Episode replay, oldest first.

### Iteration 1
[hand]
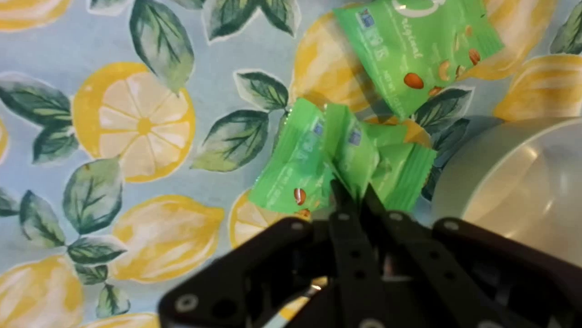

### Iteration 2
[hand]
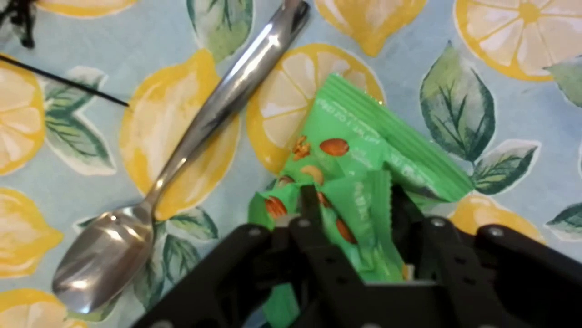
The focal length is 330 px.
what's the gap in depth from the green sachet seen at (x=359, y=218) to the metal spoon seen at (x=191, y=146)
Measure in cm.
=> about 2.9 cm
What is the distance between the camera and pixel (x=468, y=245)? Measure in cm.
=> about 11.7 cm
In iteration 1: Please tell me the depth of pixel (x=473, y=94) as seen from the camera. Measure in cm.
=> about 24.6 cm
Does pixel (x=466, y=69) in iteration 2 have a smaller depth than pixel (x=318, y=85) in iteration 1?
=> yes
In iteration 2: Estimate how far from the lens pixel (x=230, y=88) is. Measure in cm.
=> about 17.4 cm
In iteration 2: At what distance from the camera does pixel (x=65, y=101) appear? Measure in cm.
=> about 18.4 cm
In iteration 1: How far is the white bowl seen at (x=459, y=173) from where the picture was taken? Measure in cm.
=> about 22.6 cm
